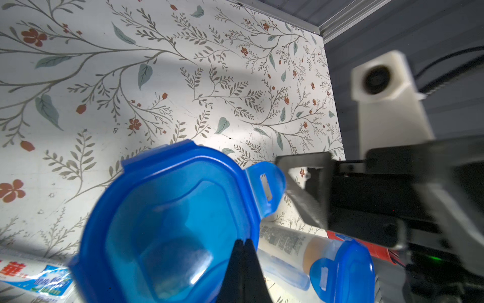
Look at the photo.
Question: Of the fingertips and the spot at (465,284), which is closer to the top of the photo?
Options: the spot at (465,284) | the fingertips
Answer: the fingertips

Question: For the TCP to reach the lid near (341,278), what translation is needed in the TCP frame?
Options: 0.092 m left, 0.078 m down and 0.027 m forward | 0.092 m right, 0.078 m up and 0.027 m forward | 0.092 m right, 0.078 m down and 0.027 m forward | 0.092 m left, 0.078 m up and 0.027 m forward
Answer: 0.092 m right, 0.078 m down and 0.027 m forward

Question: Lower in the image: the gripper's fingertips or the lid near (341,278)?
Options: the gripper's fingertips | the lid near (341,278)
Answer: the lid near (341,278)

